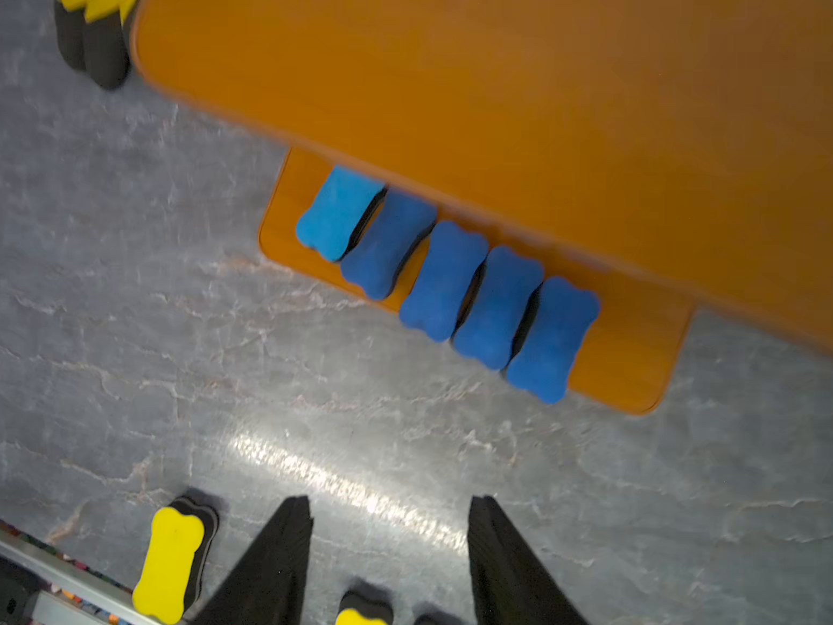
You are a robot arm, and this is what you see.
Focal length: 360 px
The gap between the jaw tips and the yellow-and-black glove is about 0.37 meters.
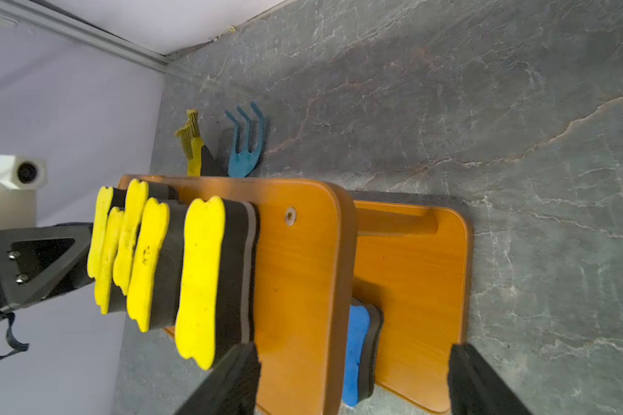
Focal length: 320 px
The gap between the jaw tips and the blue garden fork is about 0.37 meters.
